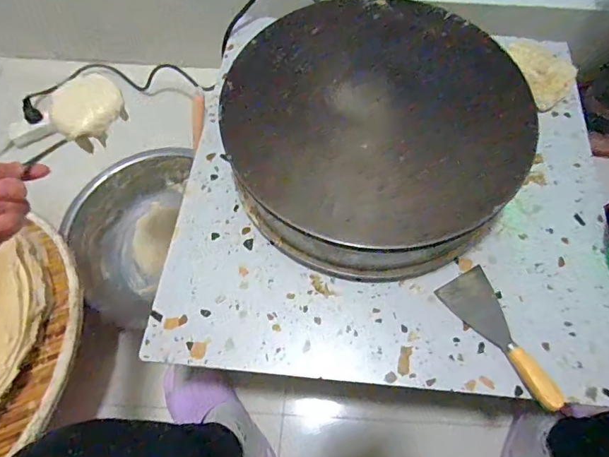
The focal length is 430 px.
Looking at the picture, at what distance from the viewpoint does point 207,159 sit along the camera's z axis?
645 millimetres

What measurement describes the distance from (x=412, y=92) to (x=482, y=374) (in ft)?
1.160

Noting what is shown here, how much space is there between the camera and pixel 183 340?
0.543m

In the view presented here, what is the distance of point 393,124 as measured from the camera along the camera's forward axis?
20.32 inches

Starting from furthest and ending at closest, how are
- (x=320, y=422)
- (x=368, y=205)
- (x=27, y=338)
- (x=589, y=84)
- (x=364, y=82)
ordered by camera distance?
1. (x=589, y=84)
2. (x=320, y=422)
3. (x=27, y=338)
4. (x=364, y=82)
5. (x=368, y=205)

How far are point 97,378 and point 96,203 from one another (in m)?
0.322

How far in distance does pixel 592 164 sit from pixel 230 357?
1.919ft

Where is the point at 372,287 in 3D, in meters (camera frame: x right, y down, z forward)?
(0.089, 0.075, 0.557)

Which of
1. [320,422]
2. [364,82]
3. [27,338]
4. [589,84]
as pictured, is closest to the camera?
[364,82]

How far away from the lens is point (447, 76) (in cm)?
51.4

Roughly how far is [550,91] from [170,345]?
693 millimetres

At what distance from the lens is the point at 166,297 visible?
565 millimetres

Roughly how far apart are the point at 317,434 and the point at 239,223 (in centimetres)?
41.6

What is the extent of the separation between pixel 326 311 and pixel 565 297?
0.307 meters

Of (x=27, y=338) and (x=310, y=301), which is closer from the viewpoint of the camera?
(x=310, y=301)

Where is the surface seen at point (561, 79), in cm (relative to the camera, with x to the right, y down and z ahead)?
(42.9, -24.9, 68.1)

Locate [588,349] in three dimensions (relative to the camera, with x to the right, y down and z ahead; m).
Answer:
(0.349, 0.148, 0.516)

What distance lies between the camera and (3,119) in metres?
1.068

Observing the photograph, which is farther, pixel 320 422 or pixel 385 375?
pixel 320 422

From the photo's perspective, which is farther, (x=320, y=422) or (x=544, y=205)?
(x=320, y=422)

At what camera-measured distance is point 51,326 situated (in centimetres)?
65.3

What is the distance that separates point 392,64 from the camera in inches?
21.70

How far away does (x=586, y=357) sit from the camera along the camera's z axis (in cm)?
51.3
